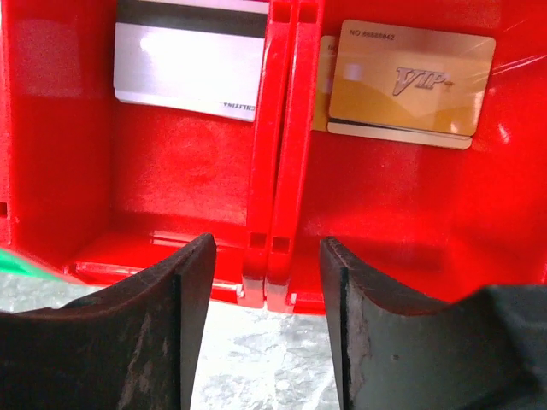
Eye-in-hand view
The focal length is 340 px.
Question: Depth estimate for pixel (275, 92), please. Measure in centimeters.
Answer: around 13.4 centimeters

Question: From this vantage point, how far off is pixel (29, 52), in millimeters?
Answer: around 142 millimeters

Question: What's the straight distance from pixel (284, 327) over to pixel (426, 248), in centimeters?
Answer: around 10.9 centimeters

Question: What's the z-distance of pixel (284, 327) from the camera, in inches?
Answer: around 9.1 inches

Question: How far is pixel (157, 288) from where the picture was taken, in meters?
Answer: around 0.089 meters

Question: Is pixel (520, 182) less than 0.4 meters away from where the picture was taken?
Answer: yes

